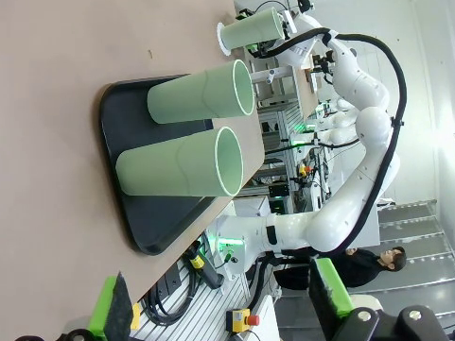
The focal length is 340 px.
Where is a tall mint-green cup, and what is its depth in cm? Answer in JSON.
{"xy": [200, 164], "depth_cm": 39.3}
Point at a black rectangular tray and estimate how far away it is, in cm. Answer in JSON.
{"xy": [155, 219], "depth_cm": 53.1}
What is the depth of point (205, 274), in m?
0.867
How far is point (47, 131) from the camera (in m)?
0.351
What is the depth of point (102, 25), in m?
0.456
